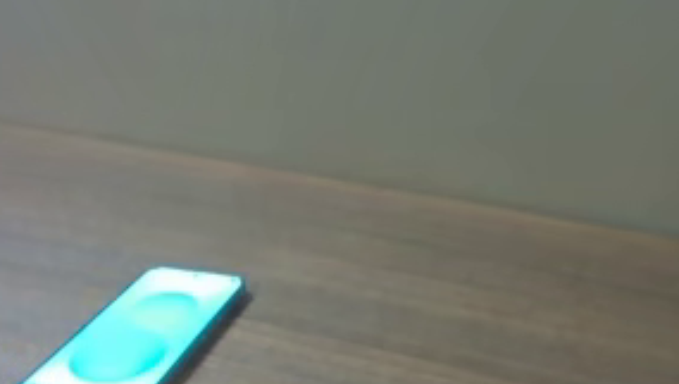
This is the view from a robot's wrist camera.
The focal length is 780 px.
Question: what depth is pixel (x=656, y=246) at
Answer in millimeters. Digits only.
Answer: 557

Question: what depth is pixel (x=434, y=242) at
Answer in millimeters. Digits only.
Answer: 569

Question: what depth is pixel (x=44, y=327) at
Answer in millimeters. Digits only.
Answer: 471

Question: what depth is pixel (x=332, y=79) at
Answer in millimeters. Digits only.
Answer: 656

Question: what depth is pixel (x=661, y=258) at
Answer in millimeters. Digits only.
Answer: 540

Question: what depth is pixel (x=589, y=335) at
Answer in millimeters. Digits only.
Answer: 450

